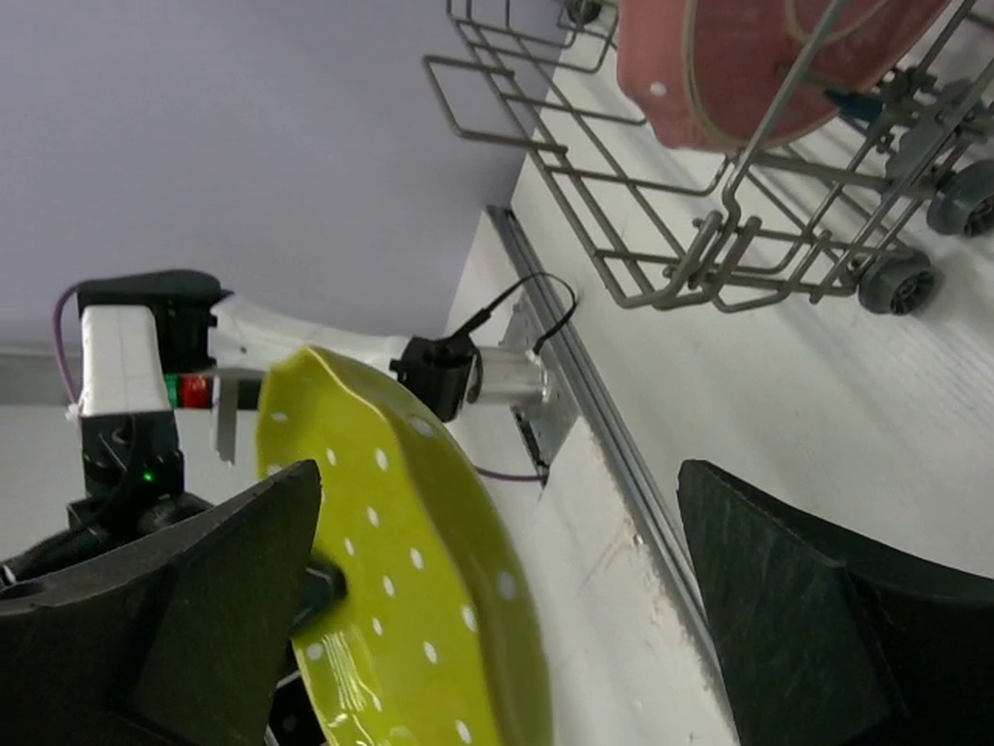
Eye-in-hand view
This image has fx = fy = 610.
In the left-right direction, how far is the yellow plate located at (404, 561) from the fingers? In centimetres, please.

3.7 centimetres left

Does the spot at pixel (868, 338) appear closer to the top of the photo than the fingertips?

yes

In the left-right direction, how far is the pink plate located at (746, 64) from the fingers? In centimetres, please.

9.4 centimetres right

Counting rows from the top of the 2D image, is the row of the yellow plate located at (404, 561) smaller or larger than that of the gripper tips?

larger

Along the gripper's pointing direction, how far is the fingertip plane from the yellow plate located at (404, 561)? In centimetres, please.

2.3 centimetres

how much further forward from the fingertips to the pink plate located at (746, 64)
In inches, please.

6.2 inches

